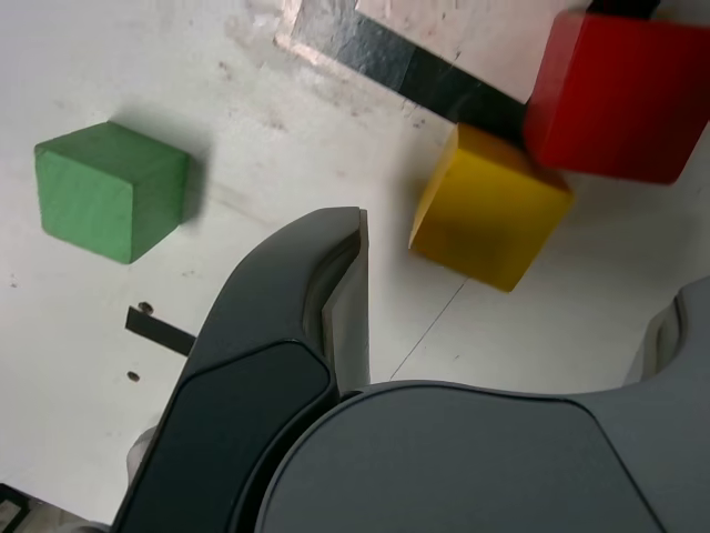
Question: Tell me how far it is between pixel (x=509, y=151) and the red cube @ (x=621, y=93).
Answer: 1.5 in

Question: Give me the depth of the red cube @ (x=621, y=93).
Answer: I'd say 4.6 in.

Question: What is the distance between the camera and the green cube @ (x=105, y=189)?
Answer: Looks like 6.4 in.

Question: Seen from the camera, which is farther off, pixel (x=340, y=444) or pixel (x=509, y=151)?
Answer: It's pixel (x=509, y=151).

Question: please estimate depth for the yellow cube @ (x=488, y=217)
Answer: The camera is 5.6 in from the yellow cube @ (x=488, y=217).

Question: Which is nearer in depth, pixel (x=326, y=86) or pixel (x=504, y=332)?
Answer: Pixel (x=326, y=86) is closer.

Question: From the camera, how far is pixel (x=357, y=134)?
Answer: Approximately 6.9 in.

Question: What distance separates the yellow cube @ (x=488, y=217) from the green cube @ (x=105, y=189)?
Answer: The distance is about 5.5 in.

